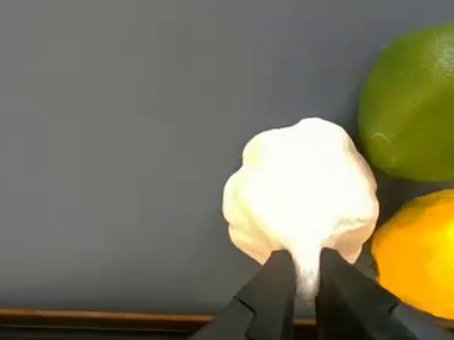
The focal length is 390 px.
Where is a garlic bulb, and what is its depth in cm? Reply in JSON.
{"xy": [301, 203], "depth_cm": 11.0}
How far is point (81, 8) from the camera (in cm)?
13.9
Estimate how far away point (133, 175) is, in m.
0.171
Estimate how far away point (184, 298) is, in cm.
20.5
